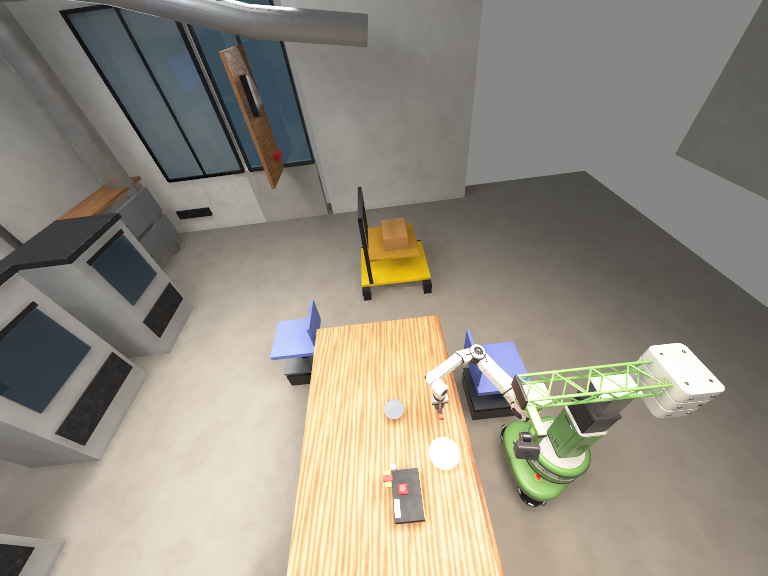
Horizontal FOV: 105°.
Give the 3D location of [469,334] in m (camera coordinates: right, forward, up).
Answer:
(0.677, 2.348, -0.368)

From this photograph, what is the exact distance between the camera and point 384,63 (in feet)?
13.469

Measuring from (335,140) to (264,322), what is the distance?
10.026ft

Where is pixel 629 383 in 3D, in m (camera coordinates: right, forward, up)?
(1.235, 1.491, -0.480)

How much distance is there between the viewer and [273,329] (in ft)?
12.310

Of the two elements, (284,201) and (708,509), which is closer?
(708,509)

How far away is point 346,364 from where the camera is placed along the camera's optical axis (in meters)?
2.302

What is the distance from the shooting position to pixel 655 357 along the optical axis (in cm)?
145.0

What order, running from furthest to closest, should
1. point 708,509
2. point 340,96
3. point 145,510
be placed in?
point 340,96 > point 145,510 > point 708,509

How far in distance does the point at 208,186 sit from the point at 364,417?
502.7cm

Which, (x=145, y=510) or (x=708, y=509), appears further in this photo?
(x=145, y=510)

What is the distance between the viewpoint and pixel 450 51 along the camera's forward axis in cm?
406.1

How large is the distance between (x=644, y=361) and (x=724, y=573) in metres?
1.774

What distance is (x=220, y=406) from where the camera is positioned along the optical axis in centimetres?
307.8

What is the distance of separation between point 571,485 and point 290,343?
2.613 m

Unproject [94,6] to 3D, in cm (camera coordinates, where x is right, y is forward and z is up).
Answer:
(-343.3, 351.5, 333.8)

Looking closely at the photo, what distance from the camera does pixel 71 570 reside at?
7.378ft

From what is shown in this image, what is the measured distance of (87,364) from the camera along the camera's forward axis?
109.98 inches

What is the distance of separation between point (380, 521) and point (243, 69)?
4.881 m

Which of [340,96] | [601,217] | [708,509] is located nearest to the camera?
[708,509]

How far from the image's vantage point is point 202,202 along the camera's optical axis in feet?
17.497

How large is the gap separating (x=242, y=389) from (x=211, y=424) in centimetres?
40.8
